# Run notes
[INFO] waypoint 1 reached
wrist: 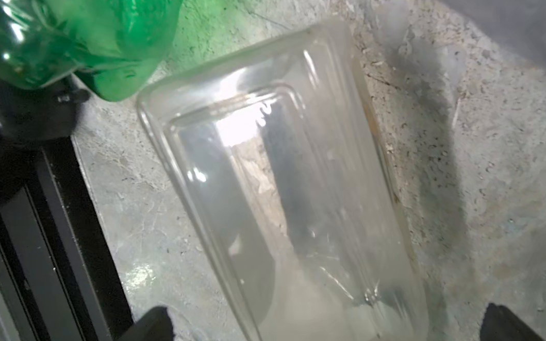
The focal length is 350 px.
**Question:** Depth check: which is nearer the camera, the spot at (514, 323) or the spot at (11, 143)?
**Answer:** The spot at (514, 323) sits closer.

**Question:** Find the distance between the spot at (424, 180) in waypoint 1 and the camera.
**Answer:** The spot at (424, 180) in waypoint 1 sits about 13.8 centimeters away.

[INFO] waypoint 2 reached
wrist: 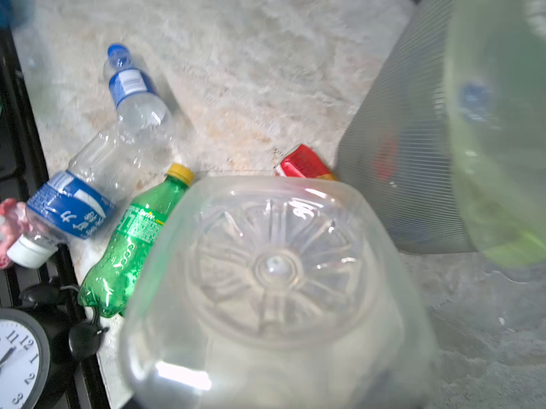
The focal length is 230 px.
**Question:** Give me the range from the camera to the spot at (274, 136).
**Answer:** 34.7 centimeters or so.

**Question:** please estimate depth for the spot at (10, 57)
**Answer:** It's roughly 31.8 centimeters from the lens.

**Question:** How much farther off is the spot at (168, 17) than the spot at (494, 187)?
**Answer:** About 24.1 centimeters.

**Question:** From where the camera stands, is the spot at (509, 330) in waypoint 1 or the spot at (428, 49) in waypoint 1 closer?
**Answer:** The nearer one is the spot at (509, 330) in waypoint 1.

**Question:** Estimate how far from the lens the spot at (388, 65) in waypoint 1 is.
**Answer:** Around 12.7 centimeters.

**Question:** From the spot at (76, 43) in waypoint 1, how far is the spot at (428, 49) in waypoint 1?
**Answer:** About 11.4 centimeters apart.

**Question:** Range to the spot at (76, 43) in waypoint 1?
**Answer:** Roughly 10.1 centimeters.

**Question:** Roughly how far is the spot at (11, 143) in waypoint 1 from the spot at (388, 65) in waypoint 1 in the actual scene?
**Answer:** approx 16.0 centimeters

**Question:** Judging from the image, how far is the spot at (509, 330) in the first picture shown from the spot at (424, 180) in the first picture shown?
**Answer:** Looks like 6.3 centimeters.

